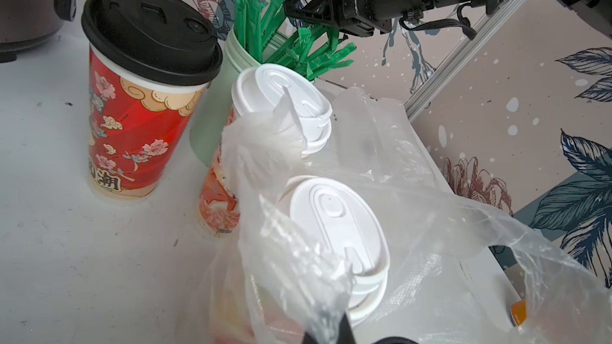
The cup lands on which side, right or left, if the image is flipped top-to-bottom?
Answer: left
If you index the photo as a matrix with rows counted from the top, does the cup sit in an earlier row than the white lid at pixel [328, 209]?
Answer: yes
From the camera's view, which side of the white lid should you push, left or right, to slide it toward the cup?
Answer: right
